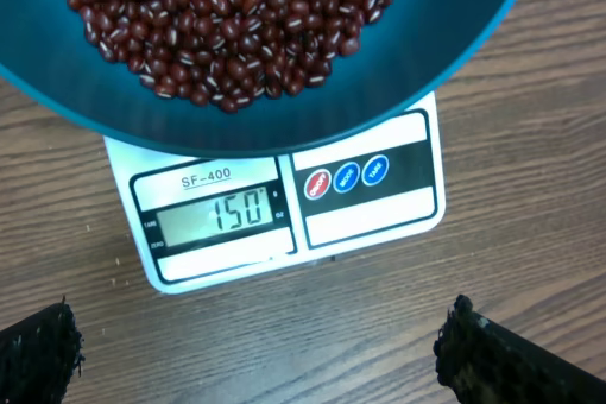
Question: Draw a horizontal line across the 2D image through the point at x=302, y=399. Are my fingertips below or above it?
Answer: above

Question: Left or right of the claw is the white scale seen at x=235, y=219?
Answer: left

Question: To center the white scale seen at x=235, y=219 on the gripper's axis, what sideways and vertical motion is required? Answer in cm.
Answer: left by 1.5 cm, down by 2.1 cm

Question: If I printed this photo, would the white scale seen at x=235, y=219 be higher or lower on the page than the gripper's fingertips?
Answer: higher

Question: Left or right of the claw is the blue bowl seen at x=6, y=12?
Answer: left

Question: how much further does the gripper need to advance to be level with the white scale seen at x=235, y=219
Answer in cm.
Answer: around 8.9 cm

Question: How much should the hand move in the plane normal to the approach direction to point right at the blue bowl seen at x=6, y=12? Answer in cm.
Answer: left by 7.3 cm, up by 7.0 cm

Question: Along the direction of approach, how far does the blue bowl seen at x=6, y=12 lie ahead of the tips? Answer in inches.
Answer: around 1.9 in

